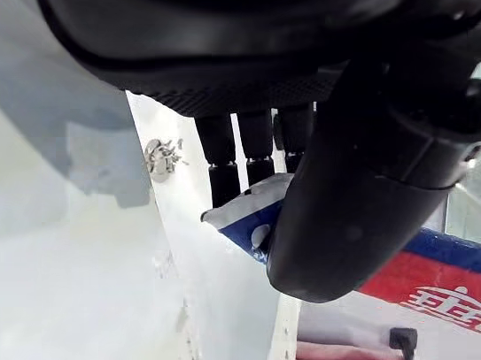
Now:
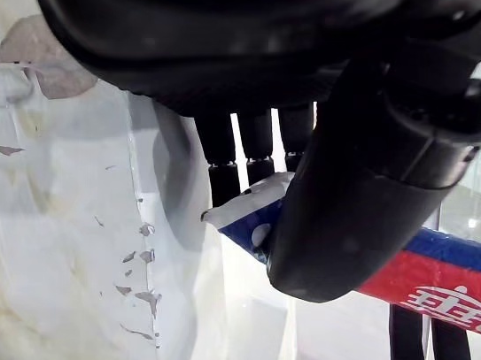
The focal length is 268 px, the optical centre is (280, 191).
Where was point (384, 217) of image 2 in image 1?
on the gripper
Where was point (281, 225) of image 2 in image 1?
on the gripper
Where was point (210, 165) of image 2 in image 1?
on the gripper
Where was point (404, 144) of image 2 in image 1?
on the gripper
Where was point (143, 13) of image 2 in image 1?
on the gripper
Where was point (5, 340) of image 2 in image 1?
out of view
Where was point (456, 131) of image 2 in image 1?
on the gripper
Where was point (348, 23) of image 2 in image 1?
on the gripper
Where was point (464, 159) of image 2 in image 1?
on the gripper
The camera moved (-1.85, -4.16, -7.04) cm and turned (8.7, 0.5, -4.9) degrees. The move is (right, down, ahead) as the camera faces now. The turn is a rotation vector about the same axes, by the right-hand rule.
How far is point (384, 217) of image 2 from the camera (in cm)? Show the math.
In image 1: it moves with the camera, so can't triangulate
Estimated depth ≈ 4.8 cm
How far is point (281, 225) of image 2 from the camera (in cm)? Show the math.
In image 1: it moves with the camera, so can't triangulate
Estimated depth ≈ 6.6 cm
